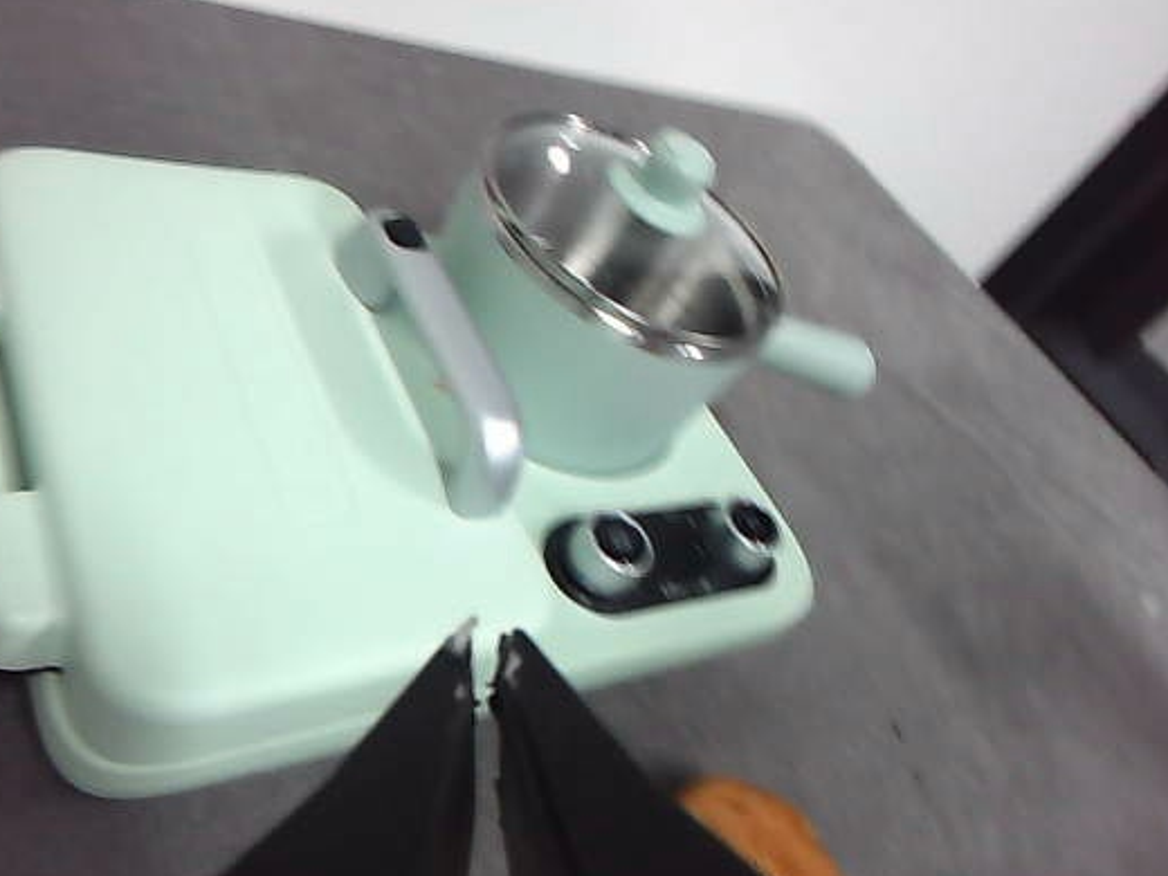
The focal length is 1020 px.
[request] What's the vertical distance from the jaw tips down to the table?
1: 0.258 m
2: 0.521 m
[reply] 1
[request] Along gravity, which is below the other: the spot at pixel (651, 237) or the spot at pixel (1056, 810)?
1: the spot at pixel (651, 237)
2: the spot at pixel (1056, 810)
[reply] 2
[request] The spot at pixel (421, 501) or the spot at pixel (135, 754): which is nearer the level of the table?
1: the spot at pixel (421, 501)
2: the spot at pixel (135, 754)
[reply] 2
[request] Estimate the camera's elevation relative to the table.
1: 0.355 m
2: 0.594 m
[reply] 1
